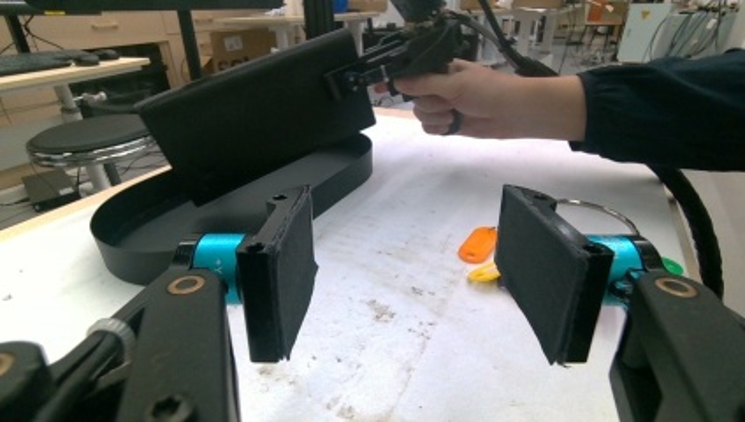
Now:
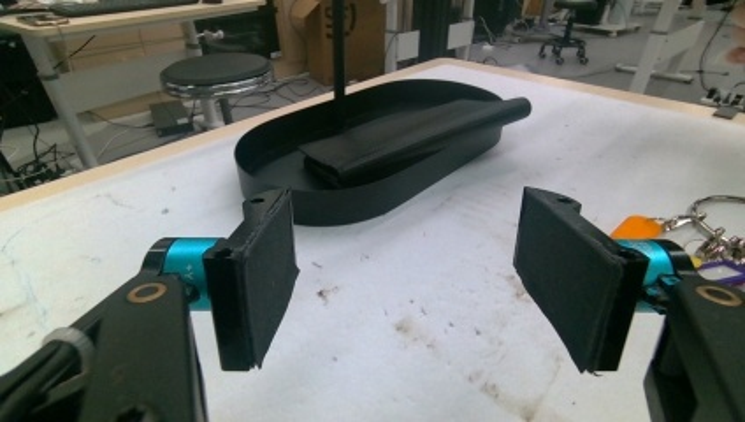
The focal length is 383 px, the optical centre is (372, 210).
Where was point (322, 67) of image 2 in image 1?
hidden
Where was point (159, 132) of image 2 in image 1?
[36, 207]
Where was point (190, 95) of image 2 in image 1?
[66, 164]
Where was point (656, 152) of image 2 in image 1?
[501, 169]
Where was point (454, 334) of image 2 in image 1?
[316, 367]
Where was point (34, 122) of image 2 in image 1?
out of view
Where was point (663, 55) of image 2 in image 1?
hidden
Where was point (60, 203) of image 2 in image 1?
out of view
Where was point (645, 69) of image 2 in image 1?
hidden
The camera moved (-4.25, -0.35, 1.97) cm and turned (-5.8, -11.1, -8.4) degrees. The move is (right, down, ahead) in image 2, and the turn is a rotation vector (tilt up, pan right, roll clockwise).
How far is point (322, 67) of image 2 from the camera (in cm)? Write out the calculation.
Match in image 1: hidden, so can't triangulate
Depth ≈ 251.9 cm
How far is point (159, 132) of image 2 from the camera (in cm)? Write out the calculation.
Match in image 1: (36, 207)
Lens distortion: small
With the camera's turn undone = (36, 207) rotated by (5.8, 11.1, 8.4) degrees = (152, 133)
Shift in x = 152 - 159 = -7 px, too small to triangulate
Depth ≈ 192.4 cm
